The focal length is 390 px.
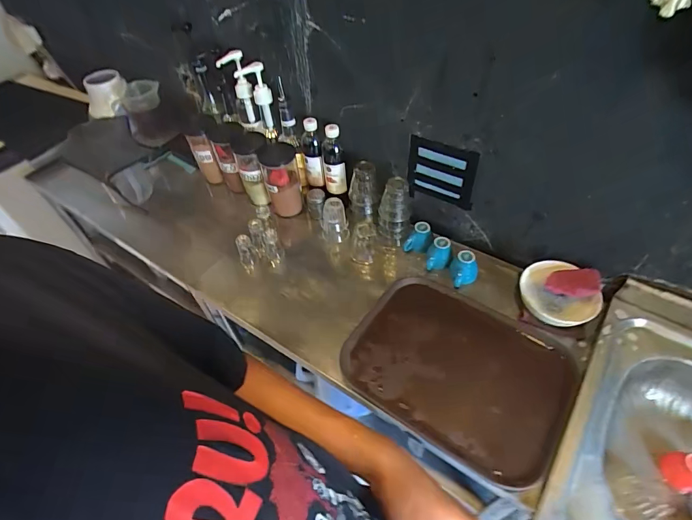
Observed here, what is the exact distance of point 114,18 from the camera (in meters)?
1.07

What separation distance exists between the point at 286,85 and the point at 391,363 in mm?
646

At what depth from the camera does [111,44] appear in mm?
1154

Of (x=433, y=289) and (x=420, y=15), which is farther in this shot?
(x=433, y=289)

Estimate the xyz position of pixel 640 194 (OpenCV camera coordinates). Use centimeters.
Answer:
(49.8, -11.1, 65.8)

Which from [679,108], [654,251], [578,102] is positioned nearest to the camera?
[679,108]

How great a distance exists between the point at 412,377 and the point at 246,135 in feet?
2.44

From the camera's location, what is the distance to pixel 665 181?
61.9cm

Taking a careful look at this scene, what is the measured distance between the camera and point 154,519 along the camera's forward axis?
15.1 cm

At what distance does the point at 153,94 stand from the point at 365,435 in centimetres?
117.1

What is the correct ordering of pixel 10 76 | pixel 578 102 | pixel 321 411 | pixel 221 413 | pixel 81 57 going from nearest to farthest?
pixel 221 413 → pixel 321 411 → pixel 578 102 → pixel 81 57 → pixel 10 76

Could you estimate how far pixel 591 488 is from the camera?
0.60 meters

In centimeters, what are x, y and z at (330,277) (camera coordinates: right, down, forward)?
(-4.0, 4.5, 97.5)

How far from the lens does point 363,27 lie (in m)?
0.72

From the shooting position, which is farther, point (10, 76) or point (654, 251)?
point (10, 76)

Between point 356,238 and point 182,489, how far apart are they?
81.6 centimetres

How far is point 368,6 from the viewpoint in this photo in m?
0.64

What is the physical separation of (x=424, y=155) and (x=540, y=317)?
0.41 meters

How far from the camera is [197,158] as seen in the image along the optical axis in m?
1.11

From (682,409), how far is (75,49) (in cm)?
198.0

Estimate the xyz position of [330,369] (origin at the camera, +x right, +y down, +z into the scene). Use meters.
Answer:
(-0.030, 0.215, 0.765)

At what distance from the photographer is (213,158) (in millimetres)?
1071

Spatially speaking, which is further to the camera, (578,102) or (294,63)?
(294,63)
